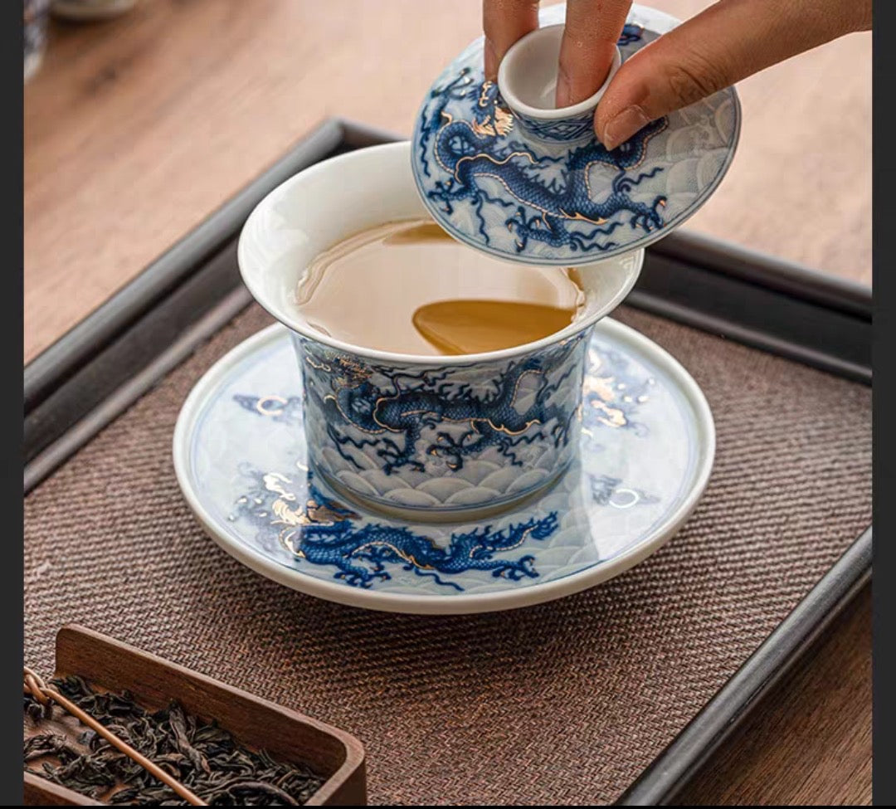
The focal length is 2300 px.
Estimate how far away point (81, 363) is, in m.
0.56
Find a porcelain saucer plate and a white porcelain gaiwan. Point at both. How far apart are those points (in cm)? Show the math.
Porcelain saucer plate: pixel (434, 557), depth ≈ 50.0 cm
White porcelain gaiwan: pixel (417, 397), depth ≈ 48.7 cm
Offset across the image ≈ 3.5 cm
Depth offset = 50.0 - 48.7 = 1.3 cm
Distance = √(offset across the image² + depth offset²) = √(3.5² + 1.3²) = 3.7 cm
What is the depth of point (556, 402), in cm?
50.3
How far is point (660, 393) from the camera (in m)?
0.55
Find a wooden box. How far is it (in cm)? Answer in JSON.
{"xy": [208, 706], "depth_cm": 45.9}
